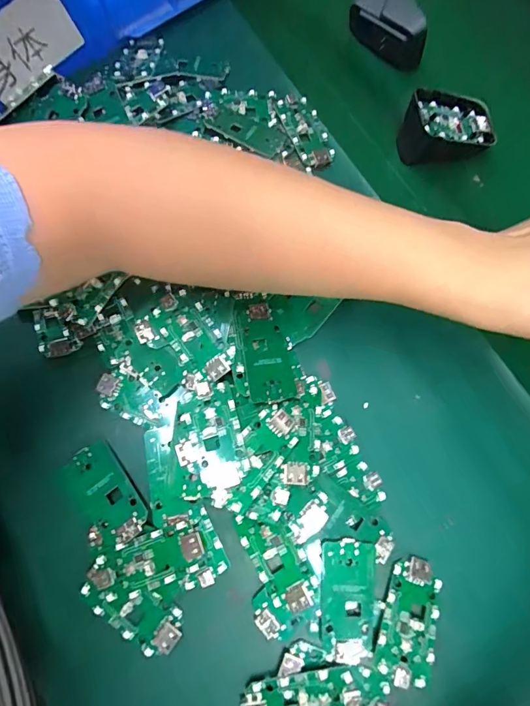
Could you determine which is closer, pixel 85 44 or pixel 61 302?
pixel 61 302

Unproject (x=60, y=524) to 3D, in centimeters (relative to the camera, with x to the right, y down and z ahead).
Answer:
(-12.5, 10.4, 25.0)

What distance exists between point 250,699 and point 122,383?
197 millimetres

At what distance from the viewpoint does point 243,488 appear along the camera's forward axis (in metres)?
0.238

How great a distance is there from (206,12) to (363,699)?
518mm

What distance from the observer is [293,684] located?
229mm

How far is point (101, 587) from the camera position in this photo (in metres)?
0.241

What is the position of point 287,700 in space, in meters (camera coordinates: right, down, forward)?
(0.013, 0.196, 0.231)

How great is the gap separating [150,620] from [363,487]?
0.149m

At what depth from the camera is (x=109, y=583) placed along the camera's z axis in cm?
24.1

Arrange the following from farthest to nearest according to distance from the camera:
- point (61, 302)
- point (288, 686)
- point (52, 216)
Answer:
point (61, 302) → point (288, 686) → point (52, 216)

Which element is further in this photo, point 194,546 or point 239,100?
point 239,100

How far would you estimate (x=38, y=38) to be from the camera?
0.297 metres

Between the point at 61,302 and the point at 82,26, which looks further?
the point at 82,26

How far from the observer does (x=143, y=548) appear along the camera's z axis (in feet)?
0.798

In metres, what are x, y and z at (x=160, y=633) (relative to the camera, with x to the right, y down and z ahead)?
(-0.060, 0.162, 0.237)

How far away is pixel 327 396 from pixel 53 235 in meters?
0.182

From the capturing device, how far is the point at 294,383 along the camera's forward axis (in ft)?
0.866

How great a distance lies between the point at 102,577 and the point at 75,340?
14.8 centimetres

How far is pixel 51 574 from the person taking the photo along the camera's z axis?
24.3cm

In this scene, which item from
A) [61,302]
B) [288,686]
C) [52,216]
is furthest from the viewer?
[61,302]

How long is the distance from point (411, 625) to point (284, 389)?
15.4 centimetres

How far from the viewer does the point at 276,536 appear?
24.8 centimetres
